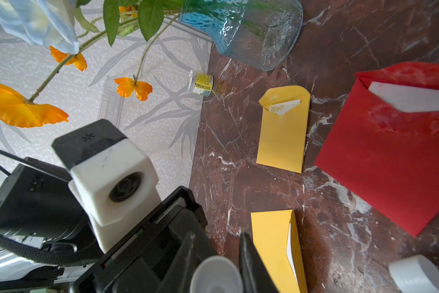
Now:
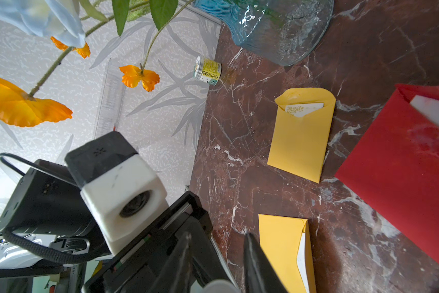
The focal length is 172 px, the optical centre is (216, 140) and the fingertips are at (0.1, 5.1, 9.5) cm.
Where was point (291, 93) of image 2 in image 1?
[271, 92]
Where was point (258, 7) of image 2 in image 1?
[234, 18]
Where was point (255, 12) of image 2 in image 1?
[232, 23]
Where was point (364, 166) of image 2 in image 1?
[337, 150]
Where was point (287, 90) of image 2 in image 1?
[268, 90]
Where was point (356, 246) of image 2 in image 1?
[337, 227]
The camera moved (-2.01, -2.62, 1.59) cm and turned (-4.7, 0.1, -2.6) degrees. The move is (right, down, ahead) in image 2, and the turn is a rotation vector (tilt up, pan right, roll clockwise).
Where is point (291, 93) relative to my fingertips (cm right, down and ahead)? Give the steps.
In image 1: (271, 92)
Lens distortion: small
With the camera's turn undone = (271, 92) rotated by (4.7, -0.1, 2.6) degrees = (275, 79)
Shift in x = 275 - 291 = -16 px
Pixels from centre = 275 - 216 = 59 px
Depth = (focal length * move right - pixels from centre * move ahead) / shift = (172 * (-2.01) - 59 * 1.59) / (-16) = (-345.72 - 93.81) / (-16) = -439.53 / (-16) = 27.5 cm
Right of the camera ≈ 12.0 cm
Down from the camera ≈ -7.1 cm
Offset = (right, down, depth) - fingertips = (12.0, -7.1, 27.5) - (0.1, 5.1, 9.5) = (11.9, -12.2, 18.0) cm
Between the fingers? no
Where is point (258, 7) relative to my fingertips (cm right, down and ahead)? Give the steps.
In image 1: (234, 18)
Lens distortion: small
With the camera's turn undone = (234, 18) rotated by (4.7, -0.1, 2.6) degrees = (241, -4)
Shift in x = 241 - 258 = -17 px
Pixels from centre = 241 - 216 = 25 px
Depth = (focal length * move right - pixels from centre * move ahead) / shift = (172 * (-2.01) - 25 * 1.59) / (-17) = (-345.72 - 39.75) / (-17) = -385.47 / (-17) = 22.7 cm
Right of the camera ≈ 5.5 cm
Down from the camera ≈ -16.4 cm
Offset = (right, down, depth) - fingertips = (5.5, -16.4, 22.7) - (0.1, 5.1, 9.5) = (5.4, -21.5, 13.2) cm
Between the fingers? no
